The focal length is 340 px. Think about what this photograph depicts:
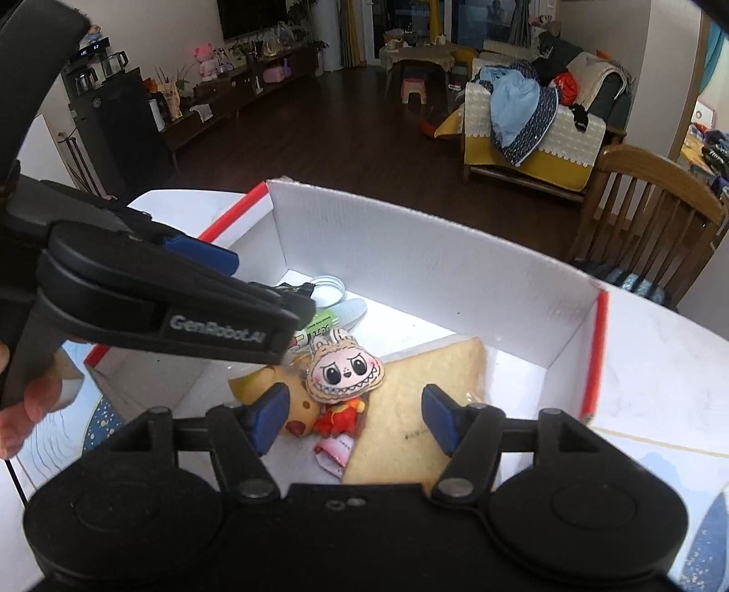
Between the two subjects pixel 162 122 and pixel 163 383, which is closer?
pixel 163 383

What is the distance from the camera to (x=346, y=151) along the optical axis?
2.055 m

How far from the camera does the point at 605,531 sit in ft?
0.118

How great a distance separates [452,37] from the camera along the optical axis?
3.145m

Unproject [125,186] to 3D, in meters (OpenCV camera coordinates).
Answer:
(-1.572, -0.829, 1.769)

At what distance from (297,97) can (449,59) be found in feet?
5.110

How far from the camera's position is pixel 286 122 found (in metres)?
2.488

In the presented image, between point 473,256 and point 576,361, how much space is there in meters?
0.102

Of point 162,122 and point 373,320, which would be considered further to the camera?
point 162,122

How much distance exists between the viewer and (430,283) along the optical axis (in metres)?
0.266

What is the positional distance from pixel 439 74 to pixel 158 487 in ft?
11.493

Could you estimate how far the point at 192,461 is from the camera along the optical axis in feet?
0.701

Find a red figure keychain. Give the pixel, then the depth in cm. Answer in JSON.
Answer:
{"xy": [339, 418], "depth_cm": 21.8}

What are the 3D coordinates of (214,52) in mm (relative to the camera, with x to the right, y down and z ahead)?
(-1346, -2398, 2254)

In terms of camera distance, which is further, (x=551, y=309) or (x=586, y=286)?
(x=551, y=309)

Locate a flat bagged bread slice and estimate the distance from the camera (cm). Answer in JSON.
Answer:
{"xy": [403, 410], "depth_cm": 19.5}

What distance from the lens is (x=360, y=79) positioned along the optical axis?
3263 millimetres

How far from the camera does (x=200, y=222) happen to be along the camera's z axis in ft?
1.405

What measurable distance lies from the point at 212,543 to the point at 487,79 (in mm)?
1945
